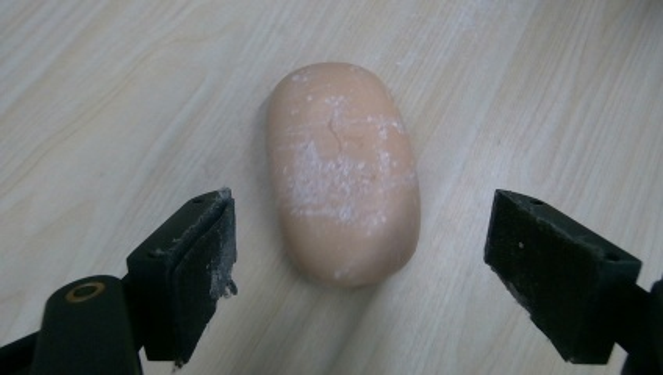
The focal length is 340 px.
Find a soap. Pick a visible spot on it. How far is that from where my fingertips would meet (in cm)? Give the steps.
Where the fingertips would meet: at (360, 210), depth ≈ 11.4 cm
Soap: at (341, 171), depth ≈ 12.7 cm
Ahead = object depth - fingertip depth = 12.7 - 11.4 = 1.3 cm
Right of the fingertips ≈ -0.6 cm
Down from the fingertips ≈ -1.4 cm
Straight-line distance = sqrt(ahead^2 + right^2 + down^2) = sqrt(1.3^2 + (-0.6)^2 + (-1.4)^2) = 2.0 cm
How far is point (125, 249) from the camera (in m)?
0.136
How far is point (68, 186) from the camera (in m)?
0.140
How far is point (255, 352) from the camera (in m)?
0.132
